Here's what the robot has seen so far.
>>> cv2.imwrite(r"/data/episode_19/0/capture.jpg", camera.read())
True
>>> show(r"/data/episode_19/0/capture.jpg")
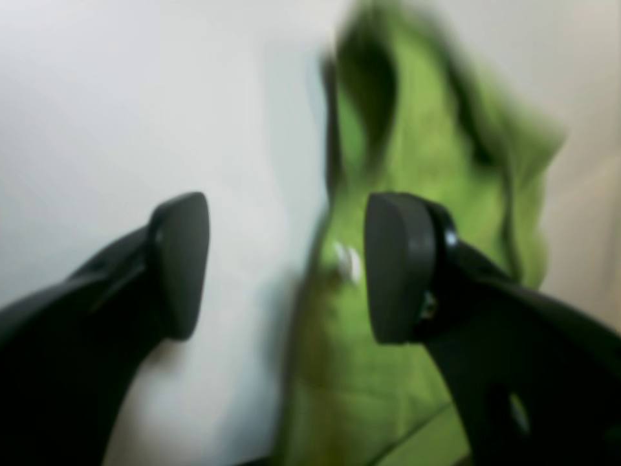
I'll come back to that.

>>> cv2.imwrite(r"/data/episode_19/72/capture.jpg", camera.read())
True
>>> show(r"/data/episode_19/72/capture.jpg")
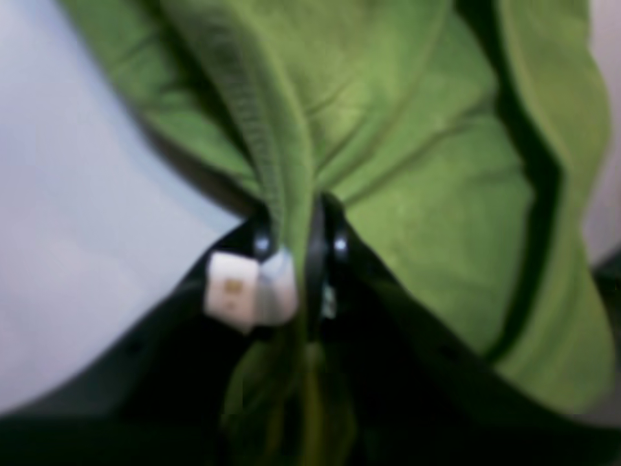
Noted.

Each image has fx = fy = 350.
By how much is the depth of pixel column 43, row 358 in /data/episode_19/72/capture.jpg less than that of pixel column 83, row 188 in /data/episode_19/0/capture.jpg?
1.4 inches.
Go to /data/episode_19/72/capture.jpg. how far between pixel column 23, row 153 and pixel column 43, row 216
0.6 inches.
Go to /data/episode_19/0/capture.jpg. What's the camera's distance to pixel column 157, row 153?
5.2 inches.
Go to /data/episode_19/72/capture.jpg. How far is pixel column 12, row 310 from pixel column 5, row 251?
0.6 inches.
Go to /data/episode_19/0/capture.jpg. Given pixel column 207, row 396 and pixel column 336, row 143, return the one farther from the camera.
Pixel column 336, row 143.
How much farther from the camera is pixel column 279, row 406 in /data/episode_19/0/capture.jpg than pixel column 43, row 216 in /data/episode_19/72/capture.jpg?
3.4 inches.
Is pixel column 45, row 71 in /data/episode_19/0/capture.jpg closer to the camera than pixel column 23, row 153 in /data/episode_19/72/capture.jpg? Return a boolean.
False
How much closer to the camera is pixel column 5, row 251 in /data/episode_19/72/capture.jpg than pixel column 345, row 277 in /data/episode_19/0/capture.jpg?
4.0 inches.
